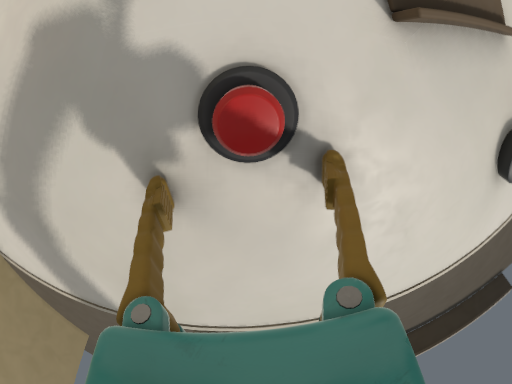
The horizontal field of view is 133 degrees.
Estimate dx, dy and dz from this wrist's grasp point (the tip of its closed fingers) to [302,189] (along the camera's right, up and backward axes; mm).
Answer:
(49, -8, -9)

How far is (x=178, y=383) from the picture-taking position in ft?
0.13

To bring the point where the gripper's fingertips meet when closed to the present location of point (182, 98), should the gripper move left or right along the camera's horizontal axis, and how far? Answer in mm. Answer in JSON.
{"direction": "left", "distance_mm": 43}

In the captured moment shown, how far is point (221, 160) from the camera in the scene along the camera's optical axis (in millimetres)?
168

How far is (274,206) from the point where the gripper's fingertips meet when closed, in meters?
0.04

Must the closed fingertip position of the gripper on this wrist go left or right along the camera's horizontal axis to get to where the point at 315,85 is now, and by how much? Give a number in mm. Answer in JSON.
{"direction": "right", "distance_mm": 52}

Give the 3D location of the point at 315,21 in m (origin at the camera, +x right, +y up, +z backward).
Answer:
(0.041, 0.116, -0.116)

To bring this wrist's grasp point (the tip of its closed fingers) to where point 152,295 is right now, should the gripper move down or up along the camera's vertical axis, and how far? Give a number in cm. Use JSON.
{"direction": "down", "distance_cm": 5.7}

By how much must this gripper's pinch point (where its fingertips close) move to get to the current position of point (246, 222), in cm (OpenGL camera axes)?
(0.1, -3.8, -2.5)

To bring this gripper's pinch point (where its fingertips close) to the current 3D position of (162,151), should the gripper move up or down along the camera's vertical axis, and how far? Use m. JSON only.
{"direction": "up", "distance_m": 0.021}

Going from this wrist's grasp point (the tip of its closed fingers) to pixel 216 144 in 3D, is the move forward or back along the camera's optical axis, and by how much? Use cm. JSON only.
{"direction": "back", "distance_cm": 2.6}

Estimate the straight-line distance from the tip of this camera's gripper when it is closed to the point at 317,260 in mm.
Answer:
132

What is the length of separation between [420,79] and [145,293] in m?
0.24

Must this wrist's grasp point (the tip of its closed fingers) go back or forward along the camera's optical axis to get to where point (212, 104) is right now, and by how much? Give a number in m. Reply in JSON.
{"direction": "back", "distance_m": 0.041}

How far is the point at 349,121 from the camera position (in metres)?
0.15

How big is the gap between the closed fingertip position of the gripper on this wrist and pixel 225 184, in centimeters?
1.6

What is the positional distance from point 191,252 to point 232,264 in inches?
1.82

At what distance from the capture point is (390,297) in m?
0.30

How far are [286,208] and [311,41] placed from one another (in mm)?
138

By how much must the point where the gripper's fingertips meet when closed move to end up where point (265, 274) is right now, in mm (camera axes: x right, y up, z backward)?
(20, -106, -67)
